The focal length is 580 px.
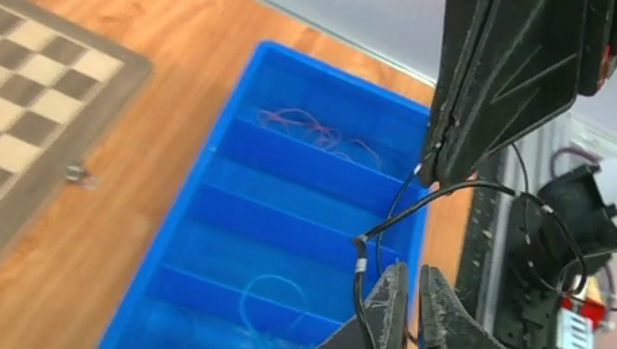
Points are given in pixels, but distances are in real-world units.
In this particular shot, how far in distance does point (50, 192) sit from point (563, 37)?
428mm

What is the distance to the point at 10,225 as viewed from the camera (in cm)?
48.6

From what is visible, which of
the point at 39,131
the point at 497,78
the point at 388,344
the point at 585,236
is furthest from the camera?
the point at 39,131

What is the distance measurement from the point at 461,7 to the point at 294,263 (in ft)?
1.200

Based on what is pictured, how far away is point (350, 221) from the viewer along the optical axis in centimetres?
59.0

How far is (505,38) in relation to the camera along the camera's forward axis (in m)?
0.203

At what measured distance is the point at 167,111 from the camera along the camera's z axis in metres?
0.621

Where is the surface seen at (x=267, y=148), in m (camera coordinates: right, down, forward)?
(-0.036, -0.024, 0.576)

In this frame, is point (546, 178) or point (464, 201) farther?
point (546, 178)

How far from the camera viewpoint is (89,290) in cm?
49.1

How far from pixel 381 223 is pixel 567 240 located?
0.178 m

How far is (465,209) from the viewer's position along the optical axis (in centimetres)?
65.6

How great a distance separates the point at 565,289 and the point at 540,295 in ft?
0.096

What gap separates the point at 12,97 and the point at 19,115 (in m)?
0.020

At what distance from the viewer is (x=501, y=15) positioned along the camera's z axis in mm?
204

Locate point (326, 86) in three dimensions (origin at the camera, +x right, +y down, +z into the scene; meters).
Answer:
(0.021, -0.089, 0.607)

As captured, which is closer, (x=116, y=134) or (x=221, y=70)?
(x=116, y=134)

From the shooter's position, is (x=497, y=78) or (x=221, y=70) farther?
(x=221, y=70)

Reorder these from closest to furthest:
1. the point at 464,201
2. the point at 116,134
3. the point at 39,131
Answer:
the point at 39,131 → the point at 116,134 → the point at 464,201

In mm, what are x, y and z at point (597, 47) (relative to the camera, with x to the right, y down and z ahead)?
(116, -52, 221)

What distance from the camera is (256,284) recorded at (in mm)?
523

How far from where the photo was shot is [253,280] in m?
0.525

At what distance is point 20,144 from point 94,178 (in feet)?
0.199
